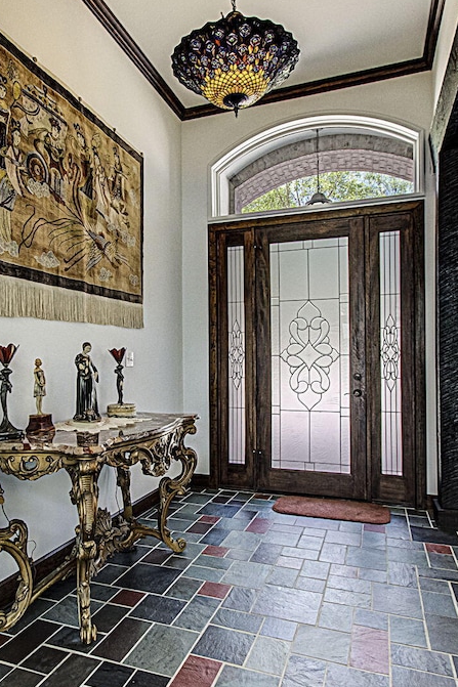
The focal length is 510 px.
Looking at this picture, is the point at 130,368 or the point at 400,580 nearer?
the point at 400,580

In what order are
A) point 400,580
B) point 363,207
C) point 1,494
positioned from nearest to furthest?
point 1,494, point 400,580, point 363,207

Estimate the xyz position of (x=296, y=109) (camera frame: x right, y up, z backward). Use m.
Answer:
(0.59, 2.07, -4.48)

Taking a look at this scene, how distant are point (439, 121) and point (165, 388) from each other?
2.86m

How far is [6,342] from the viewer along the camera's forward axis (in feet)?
8.15

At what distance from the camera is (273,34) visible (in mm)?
2466

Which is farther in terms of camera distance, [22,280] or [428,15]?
[428,15]

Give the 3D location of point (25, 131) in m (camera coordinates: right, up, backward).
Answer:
(-1.06, 1.11, -2.56)

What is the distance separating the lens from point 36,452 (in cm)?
214

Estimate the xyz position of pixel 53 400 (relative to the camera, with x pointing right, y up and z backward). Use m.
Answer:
(-1.00, -0.32, -2.85)

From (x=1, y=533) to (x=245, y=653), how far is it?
3.84ft

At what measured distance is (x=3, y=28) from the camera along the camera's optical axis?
8.02 ft

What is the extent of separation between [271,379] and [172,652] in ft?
8.85

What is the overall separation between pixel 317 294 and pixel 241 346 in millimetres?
823

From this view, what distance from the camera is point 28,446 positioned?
7.05ft

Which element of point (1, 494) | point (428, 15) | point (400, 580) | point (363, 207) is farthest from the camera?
point (363, 207)

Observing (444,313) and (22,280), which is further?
(444,313)

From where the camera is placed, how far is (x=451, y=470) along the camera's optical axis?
3.58m

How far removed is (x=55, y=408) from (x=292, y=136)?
3.26m

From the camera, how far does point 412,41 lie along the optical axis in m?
3.85

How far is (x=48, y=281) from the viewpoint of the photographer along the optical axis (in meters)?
2.76

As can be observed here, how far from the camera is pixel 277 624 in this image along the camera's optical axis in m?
2.39

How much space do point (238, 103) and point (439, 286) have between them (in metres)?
1.89
